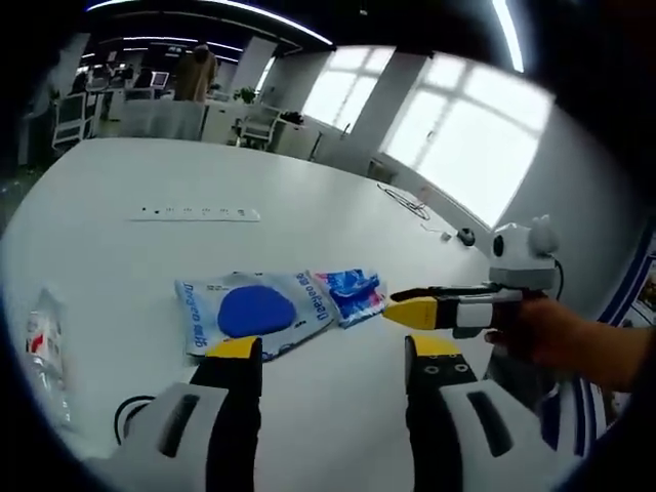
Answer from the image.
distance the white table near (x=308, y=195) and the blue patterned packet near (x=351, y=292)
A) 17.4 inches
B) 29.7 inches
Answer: A
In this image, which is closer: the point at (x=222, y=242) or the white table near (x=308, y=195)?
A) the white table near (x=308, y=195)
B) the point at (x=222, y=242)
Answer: B
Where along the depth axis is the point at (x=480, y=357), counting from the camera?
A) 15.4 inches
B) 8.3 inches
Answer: A
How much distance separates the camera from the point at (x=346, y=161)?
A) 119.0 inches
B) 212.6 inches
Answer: A
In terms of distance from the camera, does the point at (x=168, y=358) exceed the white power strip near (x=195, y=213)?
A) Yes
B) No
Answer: B
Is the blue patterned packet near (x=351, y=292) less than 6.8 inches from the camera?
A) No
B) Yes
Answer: A
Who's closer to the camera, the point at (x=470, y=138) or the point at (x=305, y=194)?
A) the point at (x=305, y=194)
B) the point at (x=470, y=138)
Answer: A
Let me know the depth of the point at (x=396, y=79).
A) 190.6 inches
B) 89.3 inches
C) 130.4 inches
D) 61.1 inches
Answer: B
